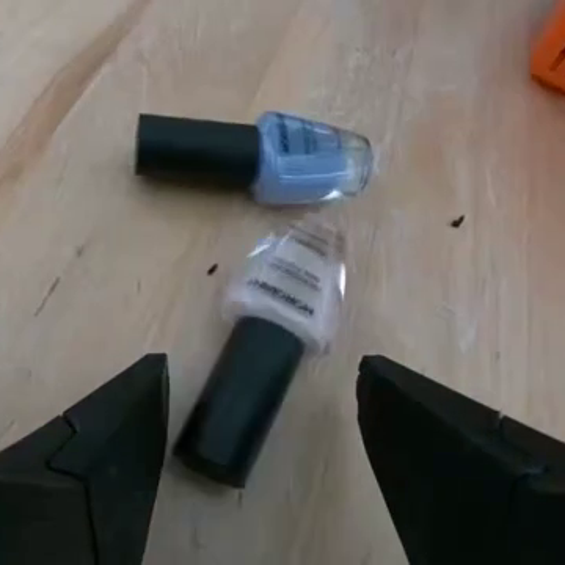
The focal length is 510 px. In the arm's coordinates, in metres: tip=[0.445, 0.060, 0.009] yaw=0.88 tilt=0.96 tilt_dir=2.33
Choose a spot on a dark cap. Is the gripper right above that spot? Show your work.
Dark cap: pixel (231, 411)
Spot straight below the gripper: (260, 372)
Error right in the picture ~ -0.007 m
Error up in the picture ~ -0.010 m
Picture right, in the arm's axes = (cos(yaw), sin(yaw)) = (cos(0.88), sin(0.88)) = (0.637, 0.771)
Picture up, in the arm's axes = (-sin(yaw), cos(yaw)) = (-0.771, 0.637)
Move = error right * picture right + error up * picture up = -0.007 * (0.637, 0.771) + (-0.010) * (-0.771, 0.637) = (0.003, -0.012) m
New position = tip + move = (0.445, 0.060) + (0.003, -0.012) = (0.448, 0.048) m
Length of the move = sqrt(0.003**2 + (-0.012)**2) = 0.012 m
Lined up (within 0.02 m)? 0.012 < 0.02, so yes
